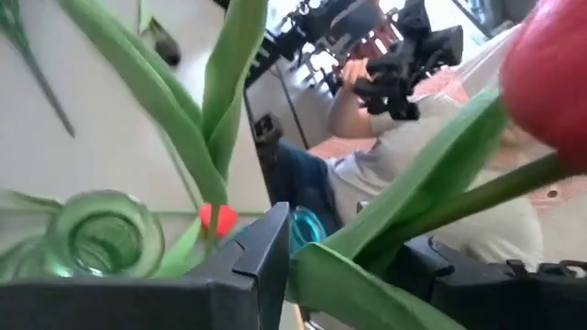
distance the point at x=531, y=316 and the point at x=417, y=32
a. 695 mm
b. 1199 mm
a

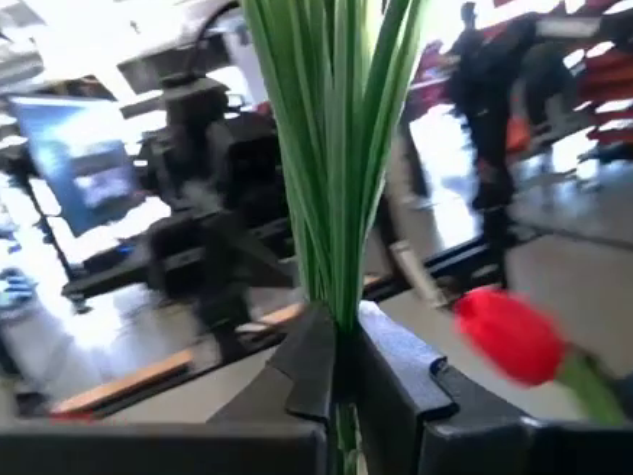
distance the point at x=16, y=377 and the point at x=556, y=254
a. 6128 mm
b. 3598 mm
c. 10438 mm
b

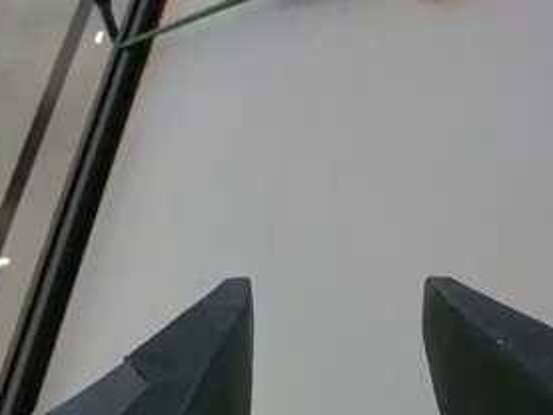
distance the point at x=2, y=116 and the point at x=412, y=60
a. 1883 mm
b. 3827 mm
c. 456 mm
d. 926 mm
a

